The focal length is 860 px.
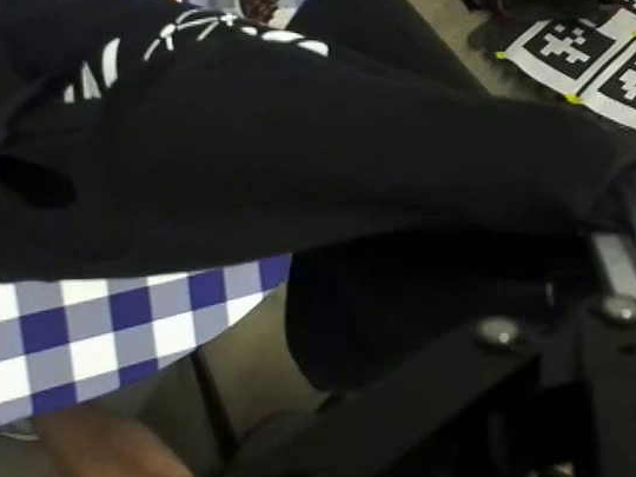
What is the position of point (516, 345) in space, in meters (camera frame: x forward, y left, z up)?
(0.116, -0.027, -0.015)

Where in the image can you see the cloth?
(293, 139)

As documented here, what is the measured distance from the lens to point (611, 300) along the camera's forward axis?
0.12 metres

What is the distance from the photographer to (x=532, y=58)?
207.2 centimetres

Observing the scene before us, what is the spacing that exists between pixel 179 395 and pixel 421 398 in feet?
5.58

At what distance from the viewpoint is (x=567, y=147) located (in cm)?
16.4

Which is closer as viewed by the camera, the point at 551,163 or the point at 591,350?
the point at 591,350

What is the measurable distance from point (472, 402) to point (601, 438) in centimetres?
1.8

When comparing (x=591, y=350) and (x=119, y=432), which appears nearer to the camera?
(x=591, y=350)

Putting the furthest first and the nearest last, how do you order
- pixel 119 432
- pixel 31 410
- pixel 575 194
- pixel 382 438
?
pixel 119 432, pixel 31 410, pixel 575 194, pixel 382 438

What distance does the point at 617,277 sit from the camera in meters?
0.14

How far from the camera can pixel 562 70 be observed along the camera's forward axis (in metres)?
1.99

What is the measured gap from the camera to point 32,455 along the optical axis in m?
1.72

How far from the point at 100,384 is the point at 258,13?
437 millimetres

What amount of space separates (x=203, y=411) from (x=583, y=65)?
3.715 feet

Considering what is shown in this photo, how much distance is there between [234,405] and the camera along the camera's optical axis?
187.0 centimetres

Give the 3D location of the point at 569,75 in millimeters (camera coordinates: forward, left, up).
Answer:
(1953, -589, 382)

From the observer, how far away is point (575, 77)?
1942 mm
